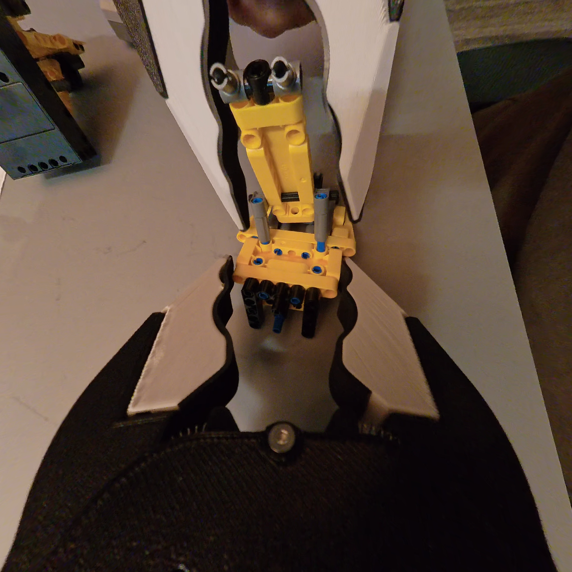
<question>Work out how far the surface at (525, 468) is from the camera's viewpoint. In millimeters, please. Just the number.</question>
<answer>120</answer>
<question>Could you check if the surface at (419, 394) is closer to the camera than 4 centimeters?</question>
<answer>no</answer>
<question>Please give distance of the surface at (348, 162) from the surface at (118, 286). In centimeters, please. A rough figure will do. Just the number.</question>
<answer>17</answer>
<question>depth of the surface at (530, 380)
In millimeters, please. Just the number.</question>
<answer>130</answer>
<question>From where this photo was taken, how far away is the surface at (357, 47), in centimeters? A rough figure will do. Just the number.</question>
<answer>8</answer>
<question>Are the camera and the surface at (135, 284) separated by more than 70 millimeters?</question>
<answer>yes</answer>
